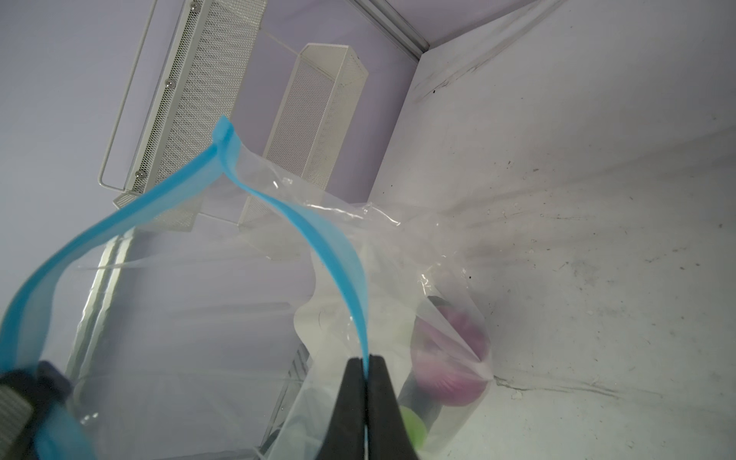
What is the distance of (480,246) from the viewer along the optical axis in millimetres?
321

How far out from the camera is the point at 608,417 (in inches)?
7.66

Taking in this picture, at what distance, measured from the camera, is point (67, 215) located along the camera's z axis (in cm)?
39.5

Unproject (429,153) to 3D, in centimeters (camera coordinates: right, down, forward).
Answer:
(11.5, -11.3, 45.0)

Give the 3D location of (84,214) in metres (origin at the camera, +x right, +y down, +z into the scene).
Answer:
(-0.437, -0.011, 0.403)

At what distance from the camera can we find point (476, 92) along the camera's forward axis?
1.313 feet

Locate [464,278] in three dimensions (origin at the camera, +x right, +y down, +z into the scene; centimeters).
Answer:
(12.8, 6.6, 32.6)

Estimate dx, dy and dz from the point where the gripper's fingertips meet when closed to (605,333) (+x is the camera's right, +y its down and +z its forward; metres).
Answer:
(0.197, 0.034, 0.114)

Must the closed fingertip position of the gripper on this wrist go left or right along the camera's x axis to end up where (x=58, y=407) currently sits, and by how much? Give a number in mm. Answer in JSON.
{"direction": "left", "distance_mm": 112}

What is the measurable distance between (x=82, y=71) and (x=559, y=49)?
642mm

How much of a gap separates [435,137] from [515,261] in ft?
0.816

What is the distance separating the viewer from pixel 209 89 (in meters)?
0.420

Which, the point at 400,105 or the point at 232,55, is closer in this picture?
the point at 232,55

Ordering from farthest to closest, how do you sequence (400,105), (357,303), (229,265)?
(400,105)
(229,265)
(357,303)

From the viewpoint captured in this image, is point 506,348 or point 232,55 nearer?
point 506,348

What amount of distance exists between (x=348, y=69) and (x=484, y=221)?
283 millimetres

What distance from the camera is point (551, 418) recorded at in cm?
22.1

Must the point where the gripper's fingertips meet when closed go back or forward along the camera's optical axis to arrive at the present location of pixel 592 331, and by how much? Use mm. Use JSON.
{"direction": "forward", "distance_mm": 121}

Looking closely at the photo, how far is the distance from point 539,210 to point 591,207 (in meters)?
0.044

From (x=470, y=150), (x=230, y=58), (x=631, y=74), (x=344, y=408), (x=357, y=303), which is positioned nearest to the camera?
(x=344, y=408)

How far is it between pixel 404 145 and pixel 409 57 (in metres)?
0.221

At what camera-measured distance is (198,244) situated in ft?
1.599

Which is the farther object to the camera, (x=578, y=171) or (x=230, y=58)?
(x=230, y=58)

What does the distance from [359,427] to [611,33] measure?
400 mm

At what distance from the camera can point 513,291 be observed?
0.274 metres

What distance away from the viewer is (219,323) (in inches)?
20.86

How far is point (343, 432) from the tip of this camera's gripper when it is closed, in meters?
0.033
